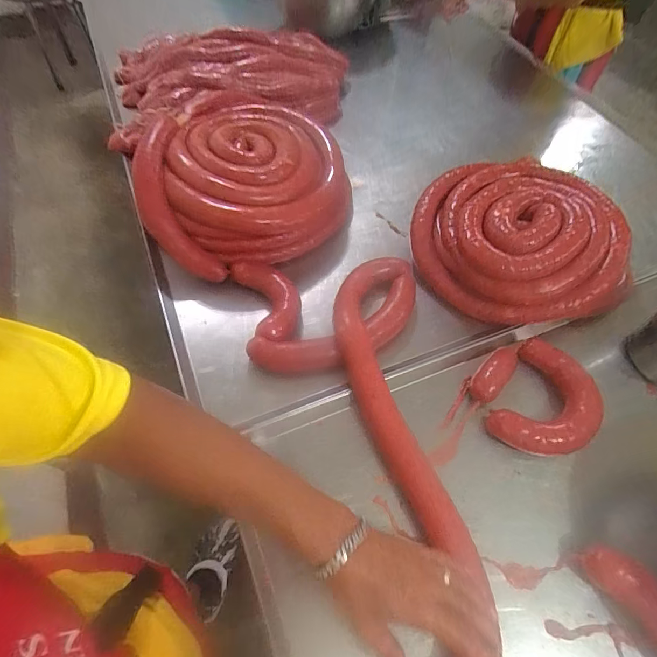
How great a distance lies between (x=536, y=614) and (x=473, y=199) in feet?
1.743

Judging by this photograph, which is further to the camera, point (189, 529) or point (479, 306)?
point (189, 529)

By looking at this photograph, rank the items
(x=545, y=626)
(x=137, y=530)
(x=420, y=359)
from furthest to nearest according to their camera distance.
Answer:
(x=137, y=530) → (x=420, y=359) → (x=545, y=626)

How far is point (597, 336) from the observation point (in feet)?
2.088

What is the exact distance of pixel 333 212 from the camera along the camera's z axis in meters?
0.645

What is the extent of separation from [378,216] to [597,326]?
0.404m

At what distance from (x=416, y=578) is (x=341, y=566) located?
0.068 metres

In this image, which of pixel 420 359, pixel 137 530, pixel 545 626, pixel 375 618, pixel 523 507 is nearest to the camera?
pixel 375 618

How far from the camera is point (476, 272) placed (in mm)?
563

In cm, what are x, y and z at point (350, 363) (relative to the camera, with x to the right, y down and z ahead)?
(2.7, 4.4, 49.4)

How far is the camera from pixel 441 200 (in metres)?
0.640

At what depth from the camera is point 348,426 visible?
1.637 ft

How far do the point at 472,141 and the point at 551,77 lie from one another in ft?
1.430

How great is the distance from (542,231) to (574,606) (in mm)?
450

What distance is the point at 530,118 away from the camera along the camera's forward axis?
113.8cm

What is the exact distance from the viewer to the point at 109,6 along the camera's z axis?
655 millimetres

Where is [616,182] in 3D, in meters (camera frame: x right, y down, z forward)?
(0.585, -0.296, 0.804)

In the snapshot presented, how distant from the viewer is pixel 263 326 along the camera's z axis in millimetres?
540

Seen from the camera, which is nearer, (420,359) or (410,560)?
(410,560)

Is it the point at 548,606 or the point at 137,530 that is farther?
the point at 137,530

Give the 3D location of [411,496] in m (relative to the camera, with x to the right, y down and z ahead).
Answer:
(0.090, 0.184, 0.434)

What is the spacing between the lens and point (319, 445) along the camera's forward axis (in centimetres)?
48.4

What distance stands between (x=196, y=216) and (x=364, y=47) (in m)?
0.759
